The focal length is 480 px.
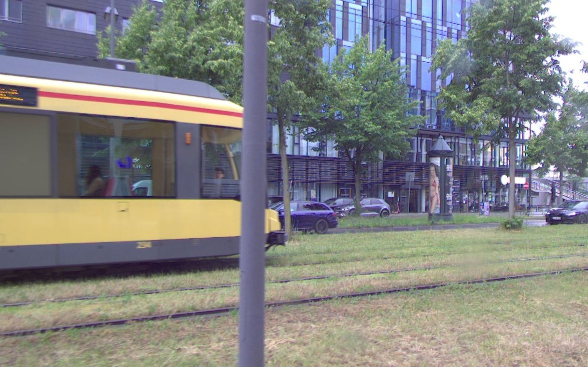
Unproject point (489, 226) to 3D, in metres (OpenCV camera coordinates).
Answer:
(7.94, 1.68, 18.52)

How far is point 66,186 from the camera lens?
7565 mm

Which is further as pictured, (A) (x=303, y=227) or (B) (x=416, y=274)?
(A) (x=303, y=227)

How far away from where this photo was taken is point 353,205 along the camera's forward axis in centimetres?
2953

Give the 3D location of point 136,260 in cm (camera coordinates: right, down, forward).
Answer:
(-255, 121, 812)

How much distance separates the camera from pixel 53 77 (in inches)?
300

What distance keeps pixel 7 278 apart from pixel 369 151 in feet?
69.5

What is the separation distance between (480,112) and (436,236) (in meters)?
5.63

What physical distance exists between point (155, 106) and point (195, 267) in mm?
2732

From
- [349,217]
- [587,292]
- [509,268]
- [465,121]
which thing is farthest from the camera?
[349,217]

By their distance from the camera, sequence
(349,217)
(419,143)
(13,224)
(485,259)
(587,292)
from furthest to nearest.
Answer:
(419,143)
(349,217)
(485,259)
(13,224)
(587,292)

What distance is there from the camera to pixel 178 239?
8217 millimetres

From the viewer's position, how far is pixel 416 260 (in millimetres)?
9528

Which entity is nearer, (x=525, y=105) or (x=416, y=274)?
(x=416, y=274)

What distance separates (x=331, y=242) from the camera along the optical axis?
13.4 m

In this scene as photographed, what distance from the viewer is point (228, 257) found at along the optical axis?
389 inches

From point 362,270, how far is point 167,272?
10.7ft

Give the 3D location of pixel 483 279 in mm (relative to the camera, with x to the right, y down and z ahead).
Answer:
(3028, 1487, 7300)

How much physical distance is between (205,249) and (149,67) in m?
3.15

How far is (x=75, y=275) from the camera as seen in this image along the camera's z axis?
787 cm

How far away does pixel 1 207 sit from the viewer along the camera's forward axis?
7.24m

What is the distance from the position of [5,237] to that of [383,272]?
567 centimetres

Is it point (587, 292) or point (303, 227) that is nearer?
point (587, 292)
